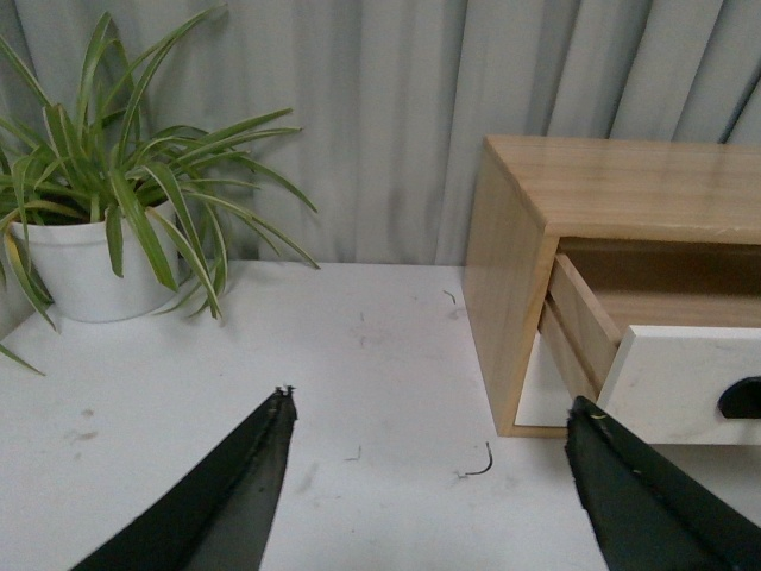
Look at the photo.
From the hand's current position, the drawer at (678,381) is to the right.
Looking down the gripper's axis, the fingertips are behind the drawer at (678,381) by 11 centimetres.
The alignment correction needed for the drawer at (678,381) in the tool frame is 15 centimetres right and 9 centimetres down.
